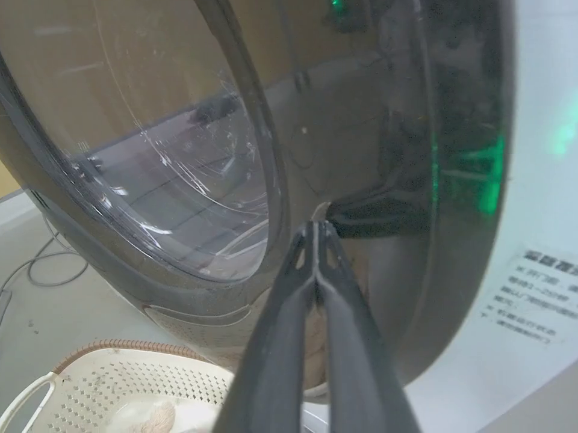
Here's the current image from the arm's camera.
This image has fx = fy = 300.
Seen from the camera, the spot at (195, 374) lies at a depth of 47 centimeters.
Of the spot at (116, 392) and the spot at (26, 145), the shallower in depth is the spot at (26, 145).
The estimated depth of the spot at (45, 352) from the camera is 62 centimeters.
